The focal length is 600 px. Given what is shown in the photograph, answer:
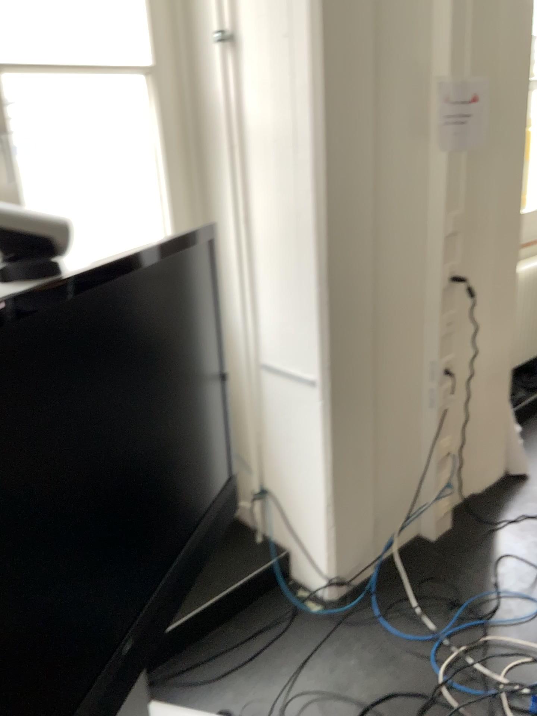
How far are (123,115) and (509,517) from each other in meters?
2.22

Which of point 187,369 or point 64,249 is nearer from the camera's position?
point 64,249

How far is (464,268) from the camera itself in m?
2.38

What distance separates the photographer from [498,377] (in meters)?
2.65

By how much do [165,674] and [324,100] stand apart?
5.87 feet

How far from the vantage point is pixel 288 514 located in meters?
2.22

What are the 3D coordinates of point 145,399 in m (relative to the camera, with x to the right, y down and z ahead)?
(-0.25, 0.10, 1.24)

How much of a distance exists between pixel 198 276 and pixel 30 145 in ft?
2.13

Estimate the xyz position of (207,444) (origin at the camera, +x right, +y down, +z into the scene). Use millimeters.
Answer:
(-159, 249, 1587)

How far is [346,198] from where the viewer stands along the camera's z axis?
178 cm

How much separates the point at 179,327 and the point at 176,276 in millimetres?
116

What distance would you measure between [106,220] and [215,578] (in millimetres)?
1326

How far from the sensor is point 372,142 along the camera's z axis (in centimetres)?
184

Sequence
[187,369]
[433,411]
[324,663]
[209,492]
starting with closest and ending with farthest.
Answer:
[187,369] < [209,492] < [324,663] < [433,411]

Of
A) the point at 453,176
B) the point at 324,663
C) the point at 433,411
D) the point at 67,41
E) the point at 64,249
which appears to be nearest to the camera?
the point at 64,249

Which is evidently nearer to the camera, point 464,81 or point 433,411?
point 464,81

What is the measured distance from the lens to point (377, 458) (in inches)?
88.4

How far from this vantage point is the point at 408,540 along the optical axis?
2453 millimetres

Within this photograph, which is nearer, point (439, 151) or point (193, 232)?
point (193, 232)

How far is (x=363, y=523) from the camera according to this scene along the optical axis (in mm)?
2230

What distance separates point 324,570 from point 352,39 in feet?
5.67

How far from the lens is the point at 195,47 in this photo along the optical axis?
191 cm

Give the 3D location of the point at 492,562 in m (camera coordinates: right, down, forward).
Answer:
(0.87, 0.82, 2.32)
